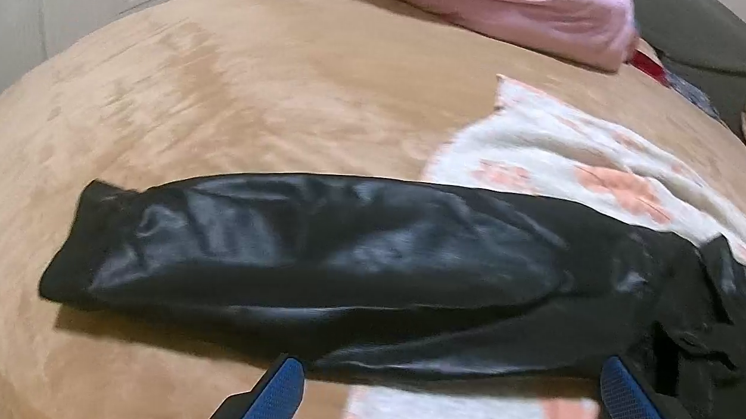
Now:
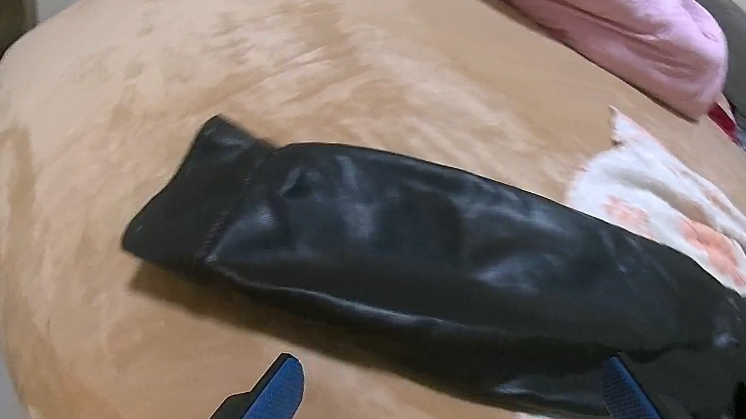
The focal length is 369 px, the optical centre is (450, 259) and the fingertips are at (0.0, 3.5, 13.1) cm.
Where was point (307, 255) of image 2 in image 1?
[158, 274]
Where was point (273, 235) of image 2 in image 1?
[132, 264]
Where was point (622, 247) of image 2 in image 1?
[482, 209]
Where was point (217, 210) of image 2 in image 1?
[96, 253]
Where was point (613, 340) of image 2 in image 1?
[465, 301]
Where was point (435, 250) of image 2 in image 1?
[267, 249]
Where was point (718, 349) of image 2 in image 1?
[622, 291]
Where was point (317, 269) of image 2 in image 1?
[164, 283]
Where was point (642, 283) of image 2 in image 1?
[506, 239]
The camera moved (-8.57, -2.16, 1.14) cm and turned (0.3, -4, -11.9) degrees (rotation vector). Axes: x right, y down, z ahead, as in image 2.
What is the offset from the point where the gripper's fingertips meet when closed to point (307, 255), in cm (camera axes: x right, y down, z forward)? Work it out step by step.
Match in image 1: (158, 274)
Lens distortion: too large to triangulate
Depth: about 15.2 cm
Right of the camera: about -6.2 cm
Down from the camera: about -0.2 cm
Offset = (right, down, depth) - fingertips = (-6.2, -0.2, 15.2) - (0.0, 3.5, 13.1) = (-6.2, -3.7, 2.1) cm
Would the fingertips close on that exact spot? no
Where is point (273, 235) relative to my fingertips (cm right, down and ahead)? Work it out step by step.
Match in image 1: (132, 264)
Lens distortion: too large to triangulate
Depth: about 14.8 cm
Right of the camera: about -7.8 cm
Down from the camera: about -1.0 cm
Offset = (right, down, depth) - fingertips = (-7.8, -1.0, 14.8) - (0.0, 3.5, 13.1) = (-7.8, -4.5, 1.7) cm
Would the fingertips close on that exact spot? no
